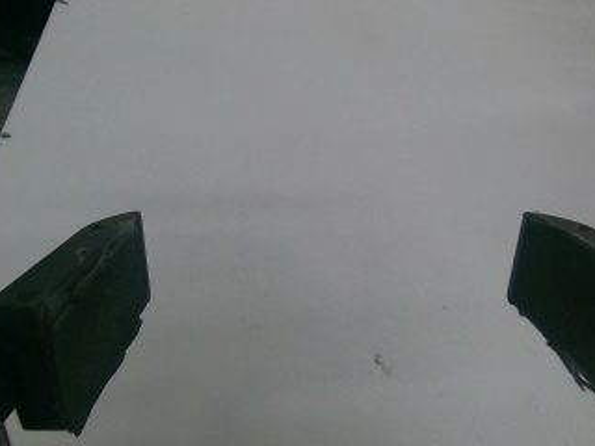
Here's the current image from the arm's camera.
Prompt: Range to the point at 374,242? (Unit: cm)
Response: Roughly 17.5 centimeters

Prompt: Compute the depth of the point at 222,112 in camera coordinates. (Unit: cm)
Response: Roughly 21.3 centimeters

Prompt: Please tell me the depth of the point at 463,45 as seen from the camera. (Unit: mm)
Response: Roughly 312 millimeters

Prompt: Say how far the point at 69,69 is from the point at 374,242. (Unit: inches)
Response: Roughly 7.3 inches

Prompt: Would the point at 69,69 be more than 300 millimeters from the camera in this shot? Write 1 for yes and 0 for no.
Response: 0

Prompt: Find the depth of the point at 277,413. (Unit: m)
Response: Roughly 0.126 meters

